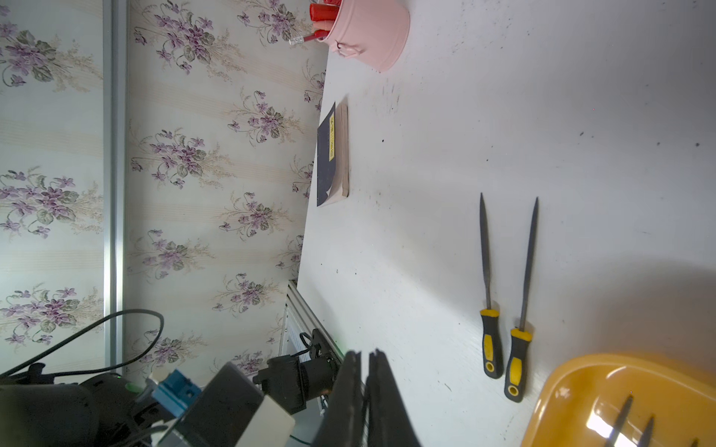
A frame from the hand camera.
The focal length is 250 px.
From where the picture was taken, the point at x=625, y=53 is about 19.0 cm away.
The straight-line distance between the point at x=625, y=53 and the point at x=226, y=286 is 78.8 cm.
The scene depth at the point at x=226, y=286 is 67.1 cm.
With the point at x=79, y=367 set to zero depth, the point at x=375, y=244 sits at -13.0 cm.
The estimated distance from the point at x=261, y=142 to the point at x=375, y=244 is 41.1 cm.
